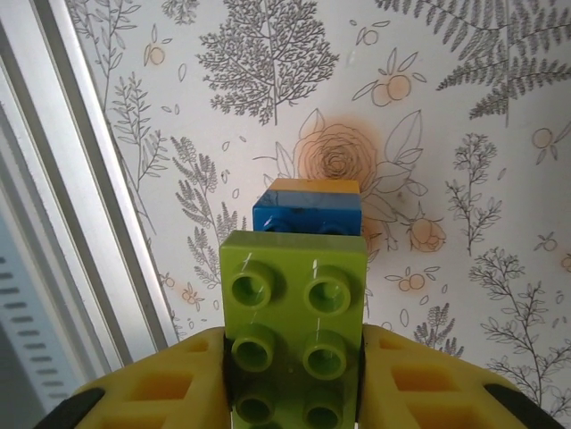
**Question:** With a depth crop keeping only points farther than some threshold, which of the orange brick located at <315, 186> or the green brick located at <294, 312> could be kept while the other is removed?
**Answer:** The orange brick

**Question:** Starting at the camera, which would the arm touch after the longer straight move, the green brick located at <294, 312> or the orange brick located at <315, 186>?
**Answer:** The orange brick

